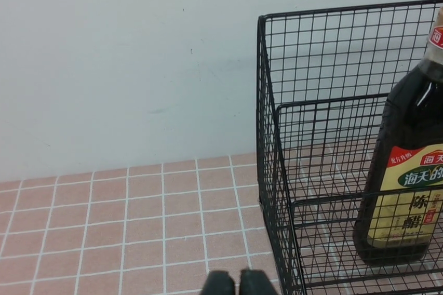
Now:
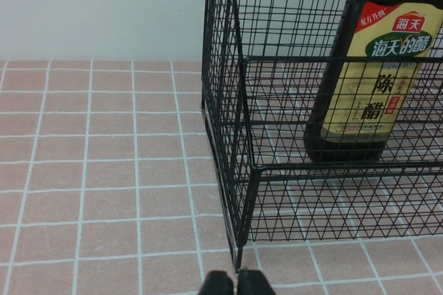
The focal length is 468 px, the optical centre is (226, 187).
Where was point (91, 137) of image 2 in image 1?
[167, 240]
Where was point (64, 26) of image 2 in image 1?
[138, 140]
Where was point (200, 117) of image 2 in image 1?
[259, 211]
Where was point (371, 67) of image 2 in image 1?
[404, 193]
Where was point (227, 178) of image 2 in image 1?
[286, 283]
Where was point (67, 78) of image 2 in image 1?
[143, 183]
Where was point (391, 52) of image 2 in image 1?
[422, 179]
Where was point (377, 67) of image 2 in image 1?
[411, 192]
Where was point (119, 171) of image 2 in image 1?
[193, 274]
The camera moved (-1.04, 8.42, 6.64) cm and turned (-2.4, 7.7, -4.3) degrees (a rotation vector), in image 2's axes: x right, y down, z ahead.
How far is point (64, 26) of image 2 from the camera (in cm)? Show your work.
Match in image 1: (138, 140)
Lens distortion: small
Corrected for the turn = (138, 140) rotated by (2.4, -7.7, 4.3) degrees = (75, 109)
Disparity in y = 109 − 26 = 83 px
Pixels from centre = 109 − 187 = -78 px
Depth = (focal length × move down − pixels from centre × move ahead) ÷ disparity = (468 × 8.42 − (-78) × 6.64) ÷ 83 = (3940.56 − (-517.92)) ÷ 83 = 4458.48 ÷ 83 = 53.7 cm
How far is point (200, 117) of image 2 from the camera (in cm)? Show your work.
Match in image 1: (259, 211)
Lens distortion: small
Corrected for the turn = (259, 211) rotated by (2.4, -7.7, 4.3) degrees = (195, 191)
Disparity in y = 191 − 117 = 74 px
Pixels from centre = 191 − 187 = 4 px
Depth = (focal length × move down − pixels from centre × move ahead) ÷ disparity = (468 × 8.42 − 4 × 6.64) ÷ 74 = (3940.56 − 26.56) ÷ 74 = 3914 ÷ 74 = 52.9 cm
